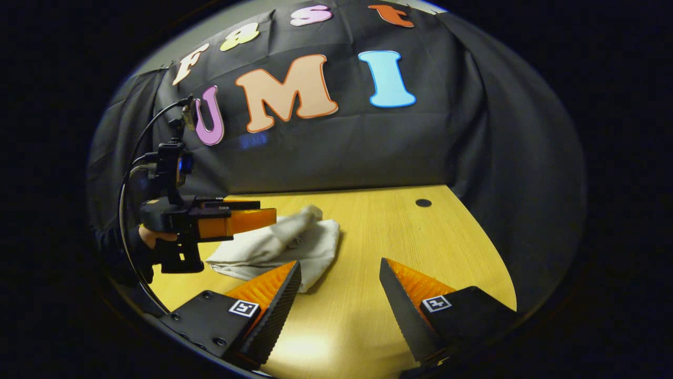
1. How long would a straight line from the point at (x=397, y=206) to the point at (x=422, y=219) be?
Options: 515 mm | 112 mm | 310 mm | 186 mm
112 mm
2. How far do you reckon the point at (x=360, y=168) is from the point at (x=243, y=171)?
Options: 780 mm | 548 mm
548 mm
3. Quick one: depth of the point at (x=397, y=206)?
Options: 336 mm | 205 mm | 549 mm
549 mm
